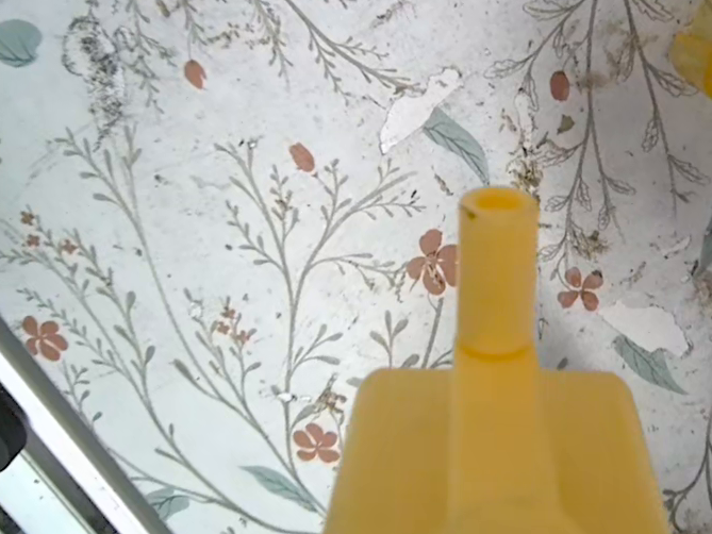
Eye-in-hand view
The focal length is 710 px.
Could you estimate how far pixel (414,280) is from the camera? Measure in inches. Roughly is fine.
Approximately 9 inches.

Distance of pixel (627,117) from the lens? Measure in inches. Roughly is fine.
Approximately 8 inches.

Guess how far pixel (143,429) is from the lens. Measure in inches. Roughly is fine.
Approximately 11 inches.

Pixel (652,1) — depth? Measure in inches. Roughly is fine.
Approximately 7 inches.

Is pixel (432,238) nearer than 20 inches to the camera or not?
Yes.

